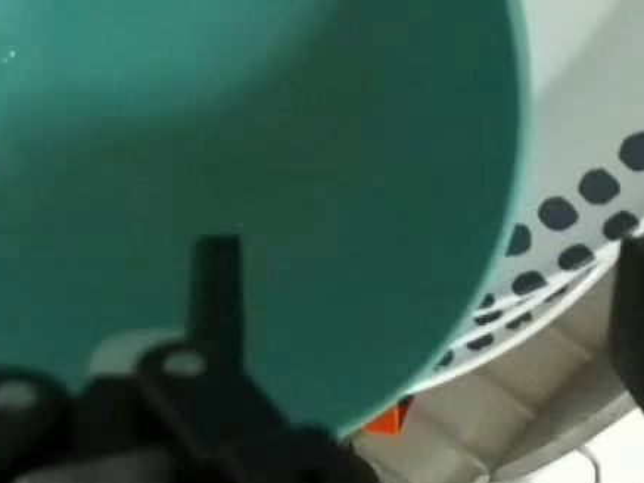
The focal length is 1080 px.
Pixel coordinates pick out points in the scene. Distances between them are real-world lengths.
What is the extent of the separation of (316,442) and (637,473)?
1.103 feet

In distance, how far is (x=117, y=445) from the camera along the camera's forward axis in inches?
4.58

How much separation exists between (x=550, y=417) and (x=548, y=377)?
1.7 centimetres

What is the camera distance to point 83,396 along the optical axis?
124 millimetres

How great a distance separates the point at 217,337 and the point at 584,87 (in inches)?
5.54

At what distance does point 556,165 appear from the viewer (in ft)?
0.83

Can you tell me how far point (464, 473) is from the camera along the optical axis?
442 mm

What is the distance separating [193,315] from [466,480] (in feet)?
1.08

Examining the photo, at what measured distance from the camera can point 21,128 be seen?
24.4 centimetres

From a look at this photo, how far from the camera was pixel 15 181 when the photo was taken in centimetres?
24.5

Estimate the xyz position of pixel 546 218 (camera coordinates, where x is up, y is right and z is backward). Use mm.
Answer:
(6, 51, -256)

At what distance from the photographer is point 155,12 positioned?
0.23 metres

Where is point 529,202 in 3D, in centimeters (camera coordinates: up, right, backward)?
(0.9, 4.8, -25.7)

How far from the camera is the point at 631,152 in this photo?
0.24 m
